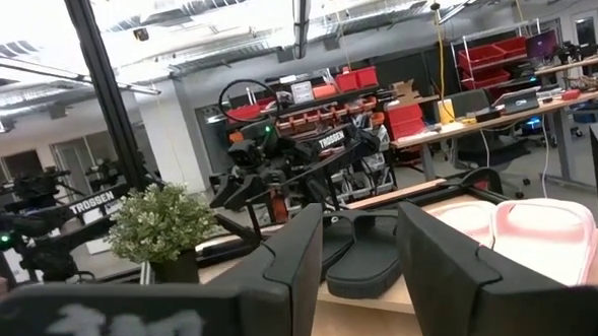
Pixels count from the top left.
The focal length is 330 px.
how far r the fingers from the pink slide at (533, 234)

14.4 in.

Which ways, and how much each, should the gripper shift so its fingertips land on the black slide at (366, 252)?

Right: 1.7 in, then down: 9.1 in, then forward: 11.6 in.

